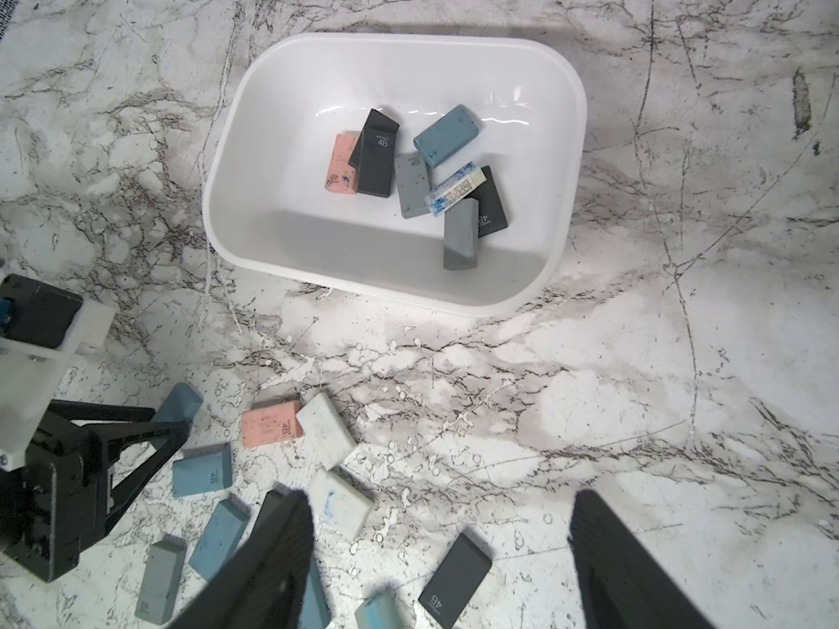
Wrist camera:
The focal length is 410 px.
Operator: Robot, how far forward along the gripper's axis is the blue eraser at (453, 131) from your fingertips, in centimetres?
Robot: 26.4 centimetres
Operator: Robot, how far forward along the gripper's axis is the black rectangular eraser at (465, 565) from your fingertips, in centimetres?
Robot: 9.5 centimetres
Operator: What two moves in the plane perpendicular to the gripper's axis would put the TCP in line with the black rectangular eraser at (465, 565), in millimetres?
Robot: 12 millimetres to the right, 172 millimetres down
